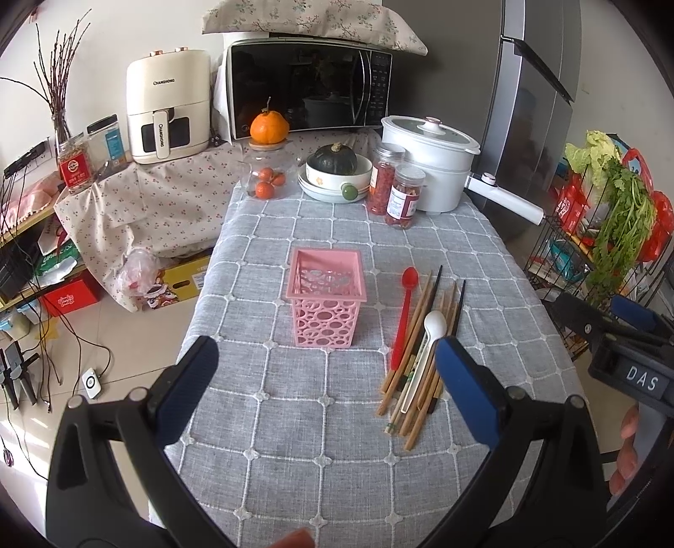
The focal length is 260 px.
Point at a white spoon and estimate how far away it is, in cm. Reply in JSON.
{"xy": [434, 322], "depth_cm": 31.6}
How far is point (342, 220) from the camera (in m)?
0.51
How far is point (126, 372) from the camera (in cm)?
52.0
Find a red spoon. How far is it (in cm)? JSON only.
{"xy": [410, 276], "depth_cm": 40.2}
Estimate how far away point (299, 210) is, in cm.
53.0
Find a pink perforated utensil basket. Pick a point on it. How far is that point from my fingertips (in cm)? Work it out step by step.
Where the fingertips would meet: at (325, 332), depth ≈ 13.1 cm
Pink perforated utensil basket: at (326, 284), depth ≈ 32.8 cm
Ahead = object depth - fingertip depth = 32.8 - 13.1 = 19.7 cm
Right of the fingertips ≈ 0.2 cm
Down from the fingertips ≈ -1.1 cm
Distance = √(ahead² + right² + down²) = √(19.7² + 0.2² + (-1.1)²) = 19.7 cm
